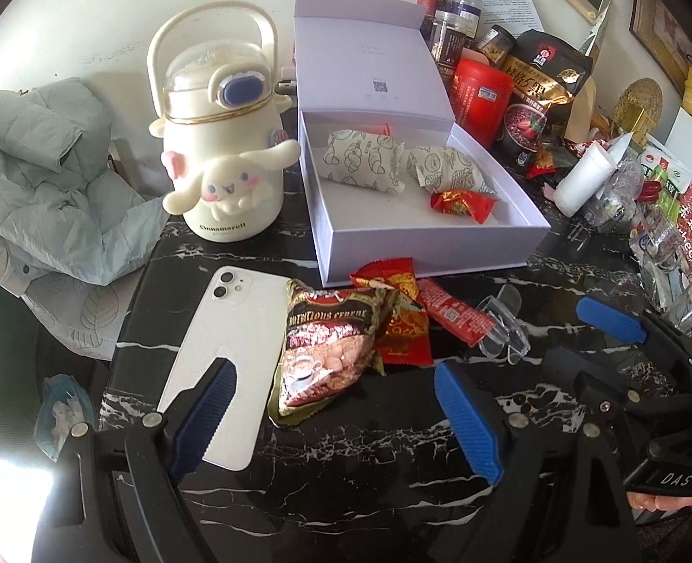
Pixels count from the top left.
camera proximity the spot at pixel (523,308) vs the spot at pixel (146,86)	the spot at pixel (523,308)
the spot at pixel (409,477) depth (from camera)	14.9 centimeters
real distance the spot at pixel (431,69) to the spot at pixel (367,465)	51.0 centimeters
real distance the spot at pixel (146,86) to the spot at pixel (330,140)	59.0 centimeters
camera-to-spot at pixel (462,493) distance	14.3 centimeters
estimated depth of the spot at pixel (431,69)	34.8 centimeters
